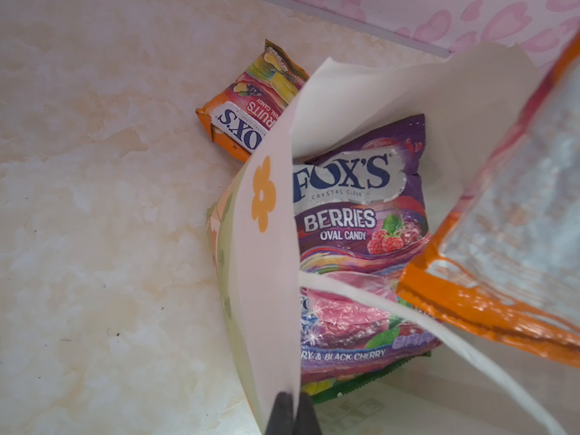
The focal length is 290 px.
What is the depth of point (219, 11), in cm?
36.2
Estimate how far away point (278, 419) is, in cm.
8.0
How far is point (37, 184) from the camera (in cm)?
27.8
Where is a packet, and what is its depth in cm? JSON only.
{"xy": [237, 117], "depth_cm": 32.4}
